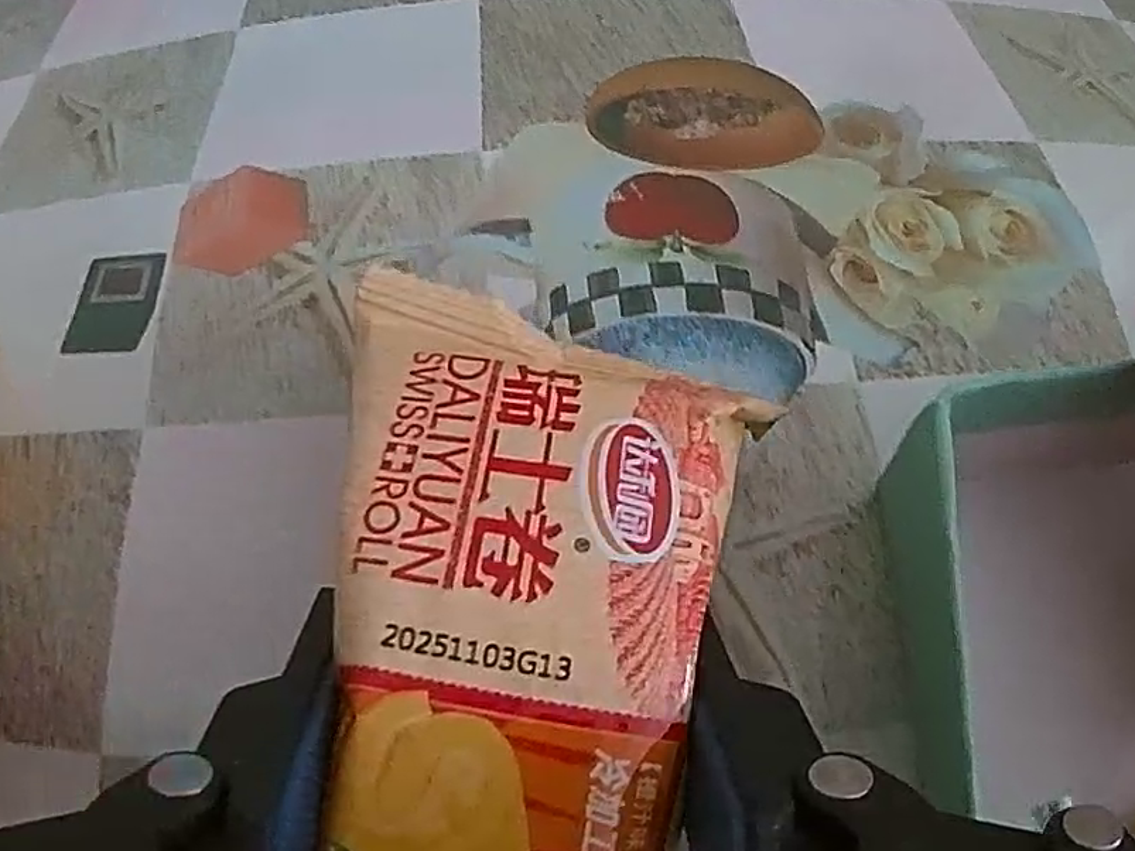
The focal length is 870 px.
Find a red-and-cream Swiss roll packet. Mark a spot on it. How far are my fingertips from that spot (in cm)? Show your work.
Where the fingertips would meet: pixel (505, 622), depth ≈ 12.9 cm
Red-and-cream Swiss roll packet: pixel (534, 494), depth ≈ 10.2 cm
Ahead = object depth − fingertip depth = 10.2 − 12.9 = -2.7 cm
Right of the fingertips ≈ 0.3 cm
Down from the fingertips ≈ -2.3 cm
Total distance = √(ahead² + right² + down²) = √((-2.7)² + 0.3² + (-2.3)²) = 3.6 cm
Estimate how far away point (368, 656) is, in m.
0.093
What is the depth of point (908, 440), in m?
0.119
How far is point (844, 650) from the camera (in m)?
0.125
